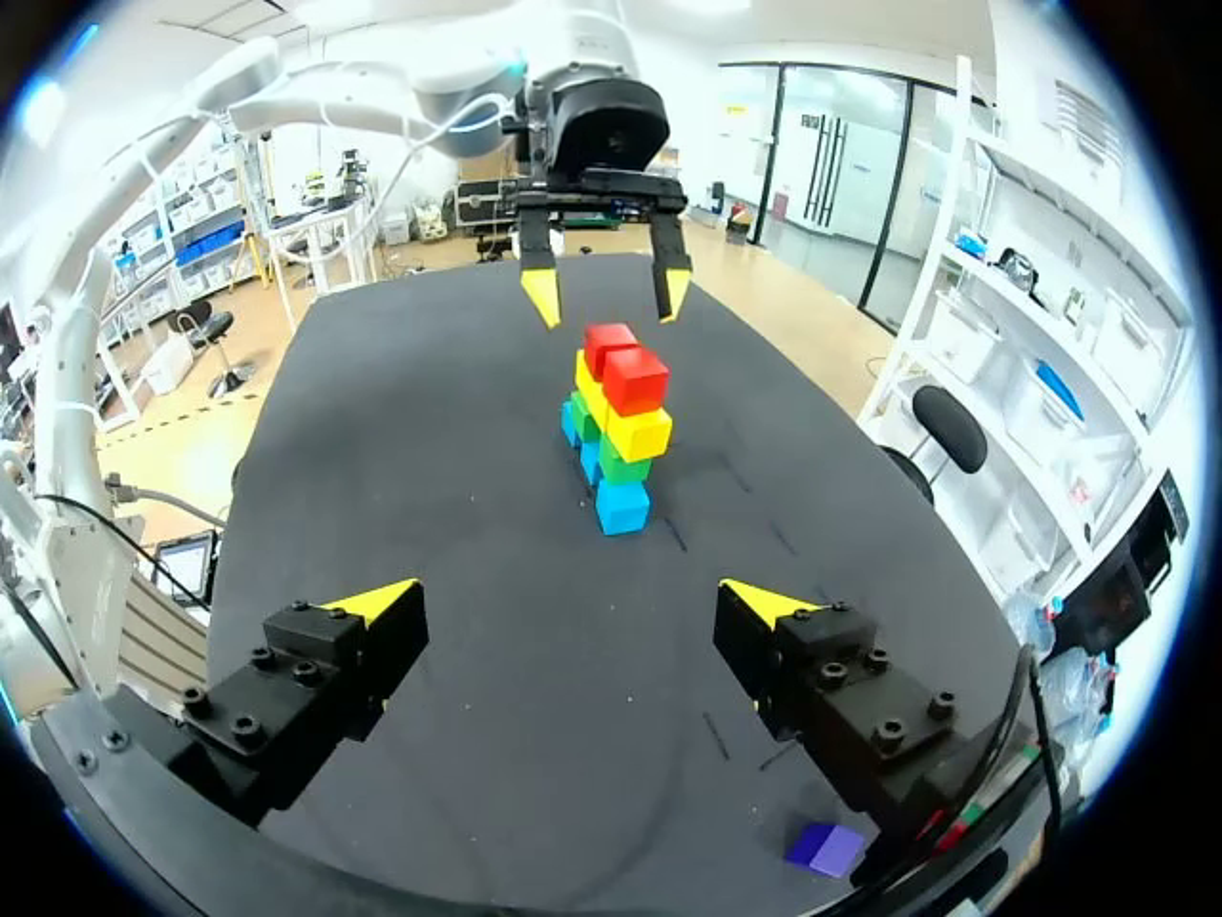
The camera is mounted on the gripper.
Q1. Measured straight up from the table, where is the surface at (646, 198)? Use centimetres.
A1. 20.5

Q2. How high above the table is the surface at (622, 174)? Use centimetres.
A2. 22.1

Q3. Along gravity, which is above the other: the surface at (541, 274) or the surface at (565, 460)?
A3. surface at (541, 274)

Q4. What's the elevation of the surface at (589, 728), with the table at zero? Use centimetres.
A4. 0.0

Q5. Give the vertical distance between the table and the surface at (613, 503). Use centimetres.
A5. 2.9

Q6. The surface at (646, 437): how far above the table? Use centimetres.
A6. 7.9

